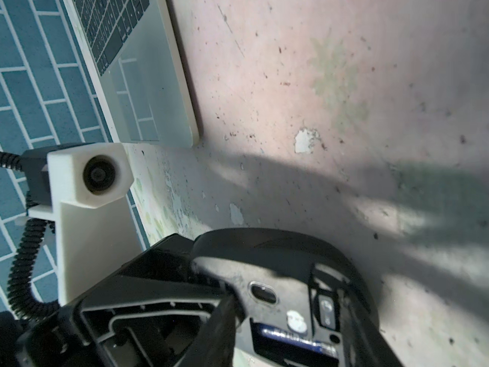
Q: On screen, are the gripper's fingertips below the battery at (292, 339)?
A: no
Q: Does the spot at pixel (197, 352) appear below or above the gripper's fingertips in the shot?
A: below
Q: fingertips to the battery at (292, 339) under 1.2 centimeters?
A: no
